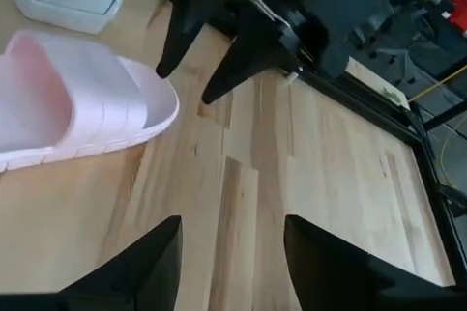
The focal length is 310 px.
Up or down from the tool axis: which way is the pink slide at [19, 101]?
Up.
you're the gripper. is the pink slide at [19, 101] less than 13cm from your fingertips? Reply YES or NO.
NO.
